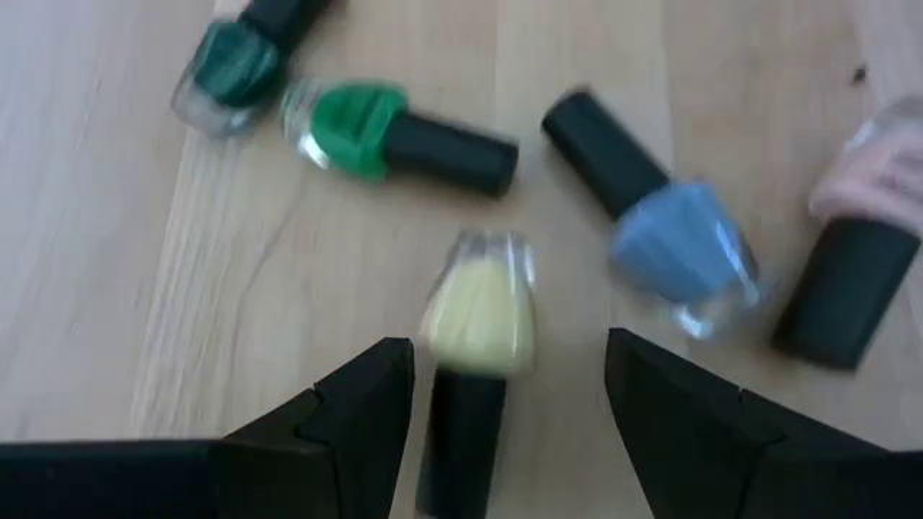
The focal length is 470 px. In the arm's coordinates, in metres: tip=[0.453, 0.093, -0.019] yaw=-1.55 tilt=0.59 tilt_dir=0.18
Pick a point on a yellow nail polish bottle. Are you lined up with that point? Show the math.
Yellow nail polish bottle: pixel (476, 309)
Where the gripper would land: (508, 345)
Gap right in the picture ≈ -0.005 m
Gap up in the picture ≈ 0.005 m
Picture right, in the arm's axes = (cos(yaw), sin(yaw)) = (cos(-1.55), sin(-1.55)) = (0.021, -1.000)
Picture up, in the arm's axes = (-sin(yaw), cos(yaw)) = (1.000, 0.021)
Move = gap right × picture right + gap up × picture up = -0.005 × (0.021, -1.000) + 0.005 × (1.000, 0.021) = (0.005, 0.005) m
New position = tip + move = (0.453, 0.093) + (0.005, 0.005) = (0.458, 0.098) m
Length of the move = √(0.005² + 0.005²) = 0.007 m
Lined up (within 0.02 m)? 0.007 < 0.02, so yes
